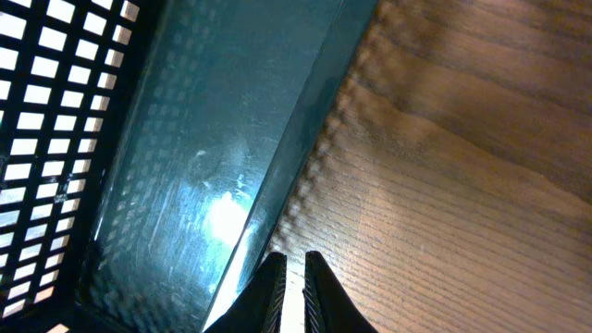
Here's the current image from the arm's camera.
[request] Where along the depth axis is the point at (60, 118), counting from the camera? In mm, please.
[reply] Approximately 149 mm.
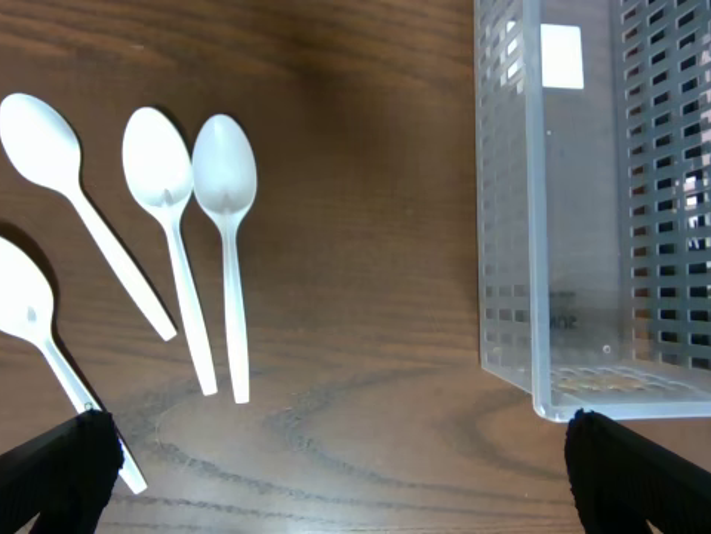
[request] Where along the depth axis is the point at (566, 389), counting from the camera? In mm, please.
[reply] Approximately 265 mm.
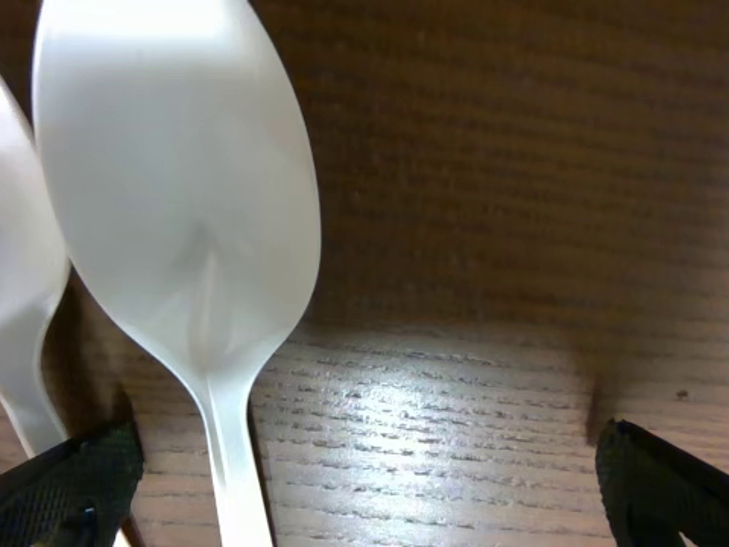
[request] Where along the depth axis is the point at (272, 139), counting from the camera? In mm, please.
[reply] Approximately 72 mm.
